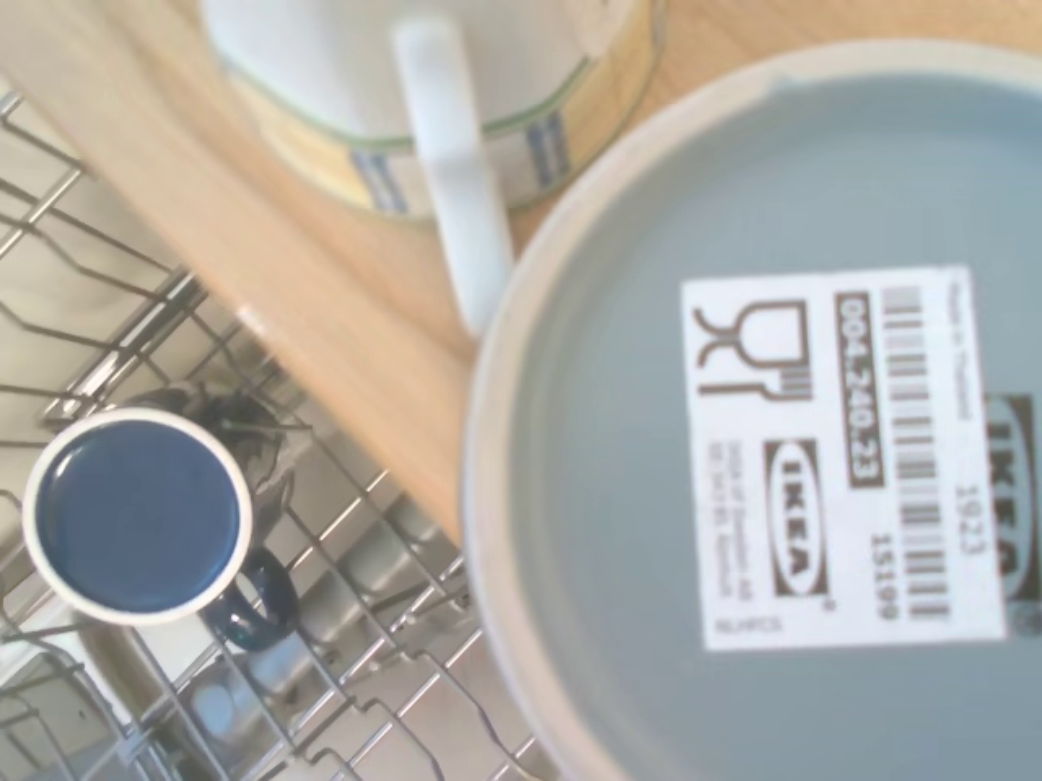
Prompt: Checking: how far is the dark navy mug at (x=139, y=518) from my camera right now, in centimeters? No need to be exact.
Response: 38

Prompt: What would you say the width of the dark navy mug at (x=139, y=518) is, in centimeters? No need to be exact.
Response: 8

